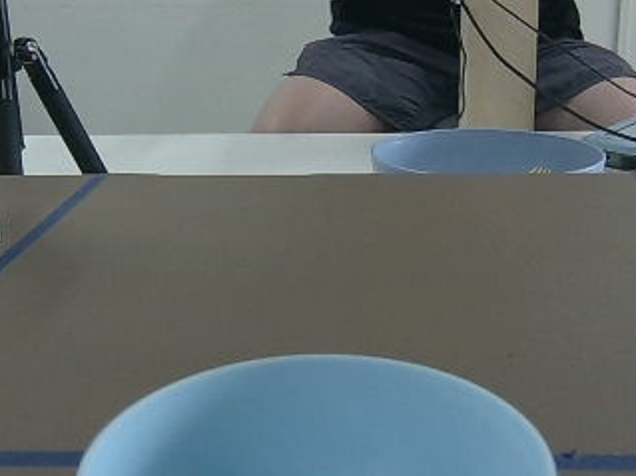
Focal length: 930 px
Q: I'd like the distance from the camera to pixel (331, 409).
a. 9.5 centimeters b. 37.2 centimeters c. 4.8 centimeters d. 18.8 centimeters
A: d
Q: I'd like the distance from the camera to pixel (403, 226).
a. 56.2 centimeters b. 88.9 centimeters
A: a
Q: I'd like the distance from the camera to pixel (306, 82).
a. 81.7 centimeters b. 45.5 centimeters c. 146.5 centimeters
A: c
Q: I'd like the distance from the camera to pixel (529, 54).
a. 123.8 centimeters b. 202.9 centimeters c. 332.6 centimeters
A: a
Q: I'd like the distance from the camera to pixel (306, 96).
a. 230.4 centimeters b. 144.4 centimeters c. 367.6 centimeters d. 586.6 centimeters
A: b
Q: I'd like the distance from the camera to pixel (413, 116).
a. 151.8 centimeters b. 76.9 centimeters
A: a
